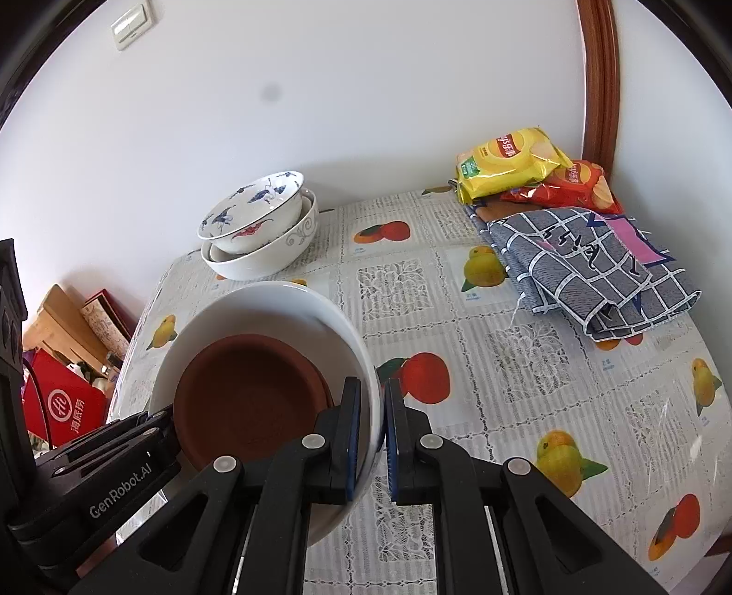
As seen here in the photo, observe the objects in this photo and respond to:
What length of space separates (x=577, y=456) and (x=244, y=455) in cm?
24.9

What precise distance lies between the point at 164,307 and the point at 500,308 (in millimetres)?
539

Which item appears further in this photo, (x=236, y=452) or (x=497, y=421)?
(x=497, y=421)

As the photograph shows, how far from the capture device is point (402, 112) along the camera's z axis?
1.335ft

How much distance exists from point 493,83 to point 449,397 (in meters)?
0.51

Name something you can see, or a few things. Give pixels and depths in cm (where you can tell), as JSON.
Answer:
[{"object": "white bowl", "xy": [255, 298], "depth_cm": 13.6}, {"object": "red bag", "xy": [65, 405]}, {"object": "folded blue checked cloth", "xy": [593, 271], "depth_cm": 24.9}]

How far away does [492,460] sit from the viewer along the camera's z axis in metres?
0.19

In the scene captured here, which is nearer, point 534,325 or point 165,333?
point 534,325

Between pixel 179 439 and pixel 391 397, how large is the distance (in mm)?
94

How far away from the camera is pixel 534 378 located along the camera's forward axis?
0.736 ft

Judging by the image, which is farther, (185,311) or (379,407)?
(185,311)

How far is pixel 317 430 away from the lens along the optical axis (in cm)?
8.4

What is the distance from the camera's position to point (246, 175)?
0.46 m

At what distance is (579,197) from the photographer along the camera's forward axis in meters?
0.32

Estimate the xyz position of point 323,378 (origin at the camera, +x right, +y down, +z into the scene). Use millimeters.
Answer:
(-19, 35, 119)

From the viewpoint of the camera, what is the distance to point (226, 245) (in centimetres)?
35.0

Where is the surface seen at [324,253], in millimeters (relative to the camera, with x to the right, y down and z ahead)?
(-60, -63, 409)

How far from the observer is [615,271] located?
24.3 cm
